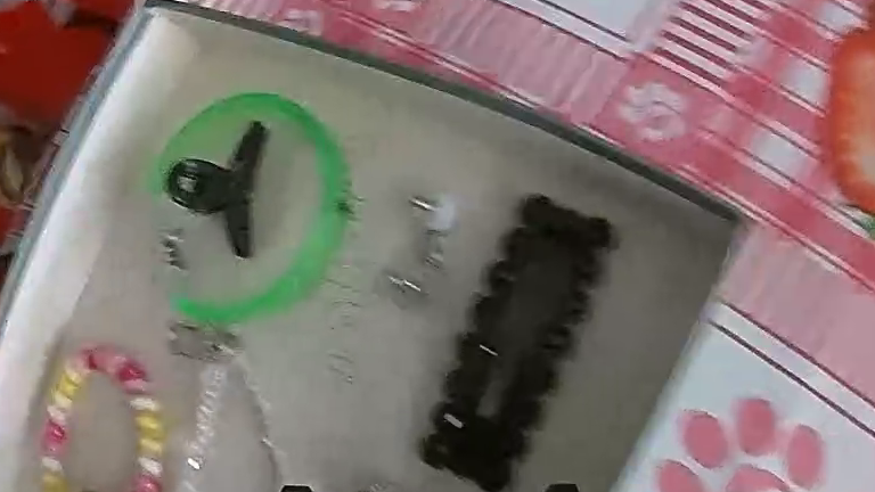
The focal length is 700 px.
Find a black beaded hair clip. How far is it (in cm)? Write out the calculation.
Location: (515, 343)
Edge pixels: (457, 474), (573, 211)
Size in the image = √((573 - 457)² + (474 - 211)²) = 287 px
Physical size ≈ 8.0 cm
Depth = focal length · physical size / size in the image = 700 · 8.0 / 287 = 19.5 cm
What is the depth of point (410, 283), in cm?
20.6
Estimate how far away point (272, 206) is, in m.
0.221
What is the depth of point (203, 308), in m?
0.218
